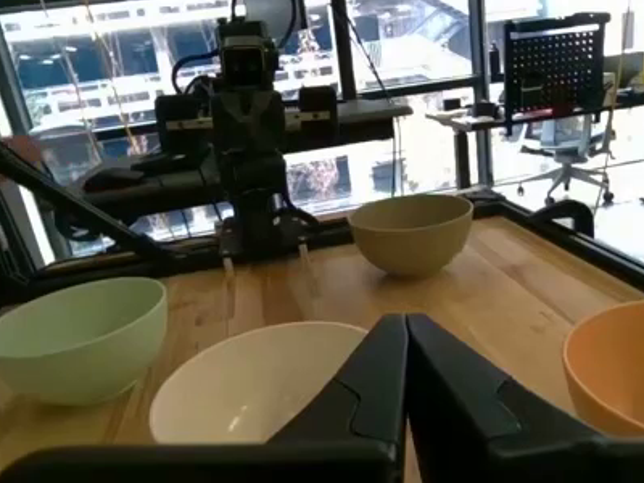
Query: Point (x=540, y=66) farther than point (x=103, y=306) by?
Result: About 1.9 m further away.
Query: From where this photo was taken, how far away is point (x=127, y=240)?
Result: Estimated at 0.8 m.
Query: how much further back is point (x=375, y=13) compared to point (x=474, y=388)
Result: Estimated 3.4 m.
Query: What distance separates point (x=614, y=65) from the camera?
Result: Depth: 2.6 m.
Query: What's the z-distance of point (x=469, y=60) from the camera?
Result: Estimated at 3.6 m.
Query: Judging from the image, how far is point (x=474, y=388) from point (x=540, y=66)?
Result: Estimated: 2.7 m.
